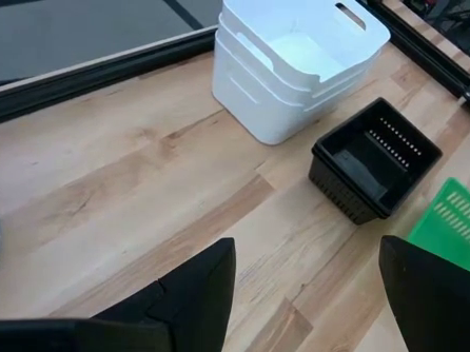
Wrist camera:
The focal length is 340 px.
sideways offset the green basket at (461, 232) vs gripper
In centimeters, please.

24.3 right

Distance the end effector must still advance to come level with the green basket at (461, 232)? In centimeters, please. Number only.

32.4

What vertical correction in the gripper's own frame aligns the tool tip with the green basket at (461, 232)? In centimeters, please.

15.4 down

